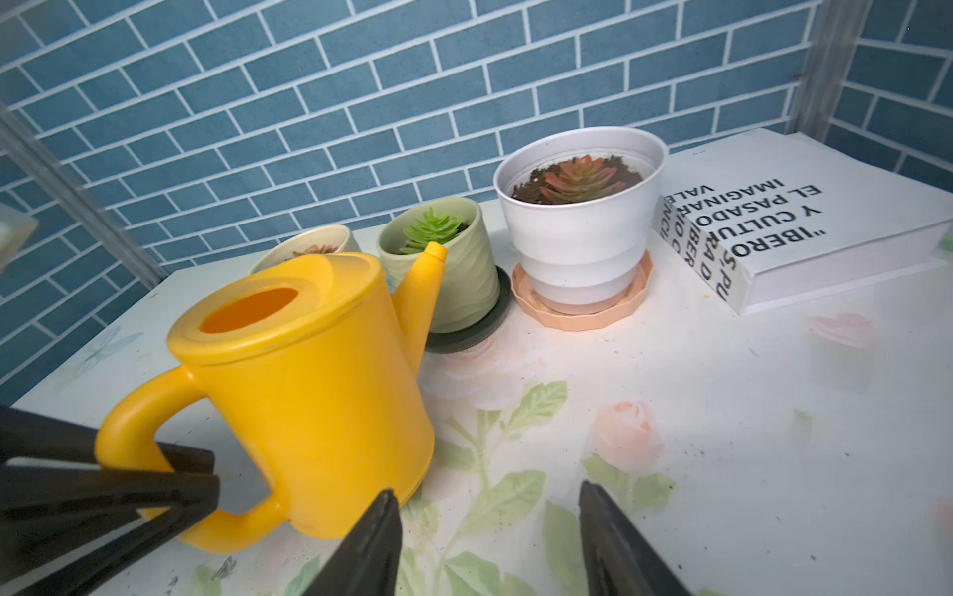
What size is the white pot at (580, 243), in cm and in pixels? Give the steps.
Physical size ≈ 15.2 cm
Edges: (569, 131), (621, 294)
Size in the image = √((621 − 569)² + (294 − 131)²) = 171 px
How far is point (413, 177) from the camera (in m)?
0.592
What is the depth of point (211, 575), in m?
0.234
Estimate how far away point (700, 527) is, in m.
0.186
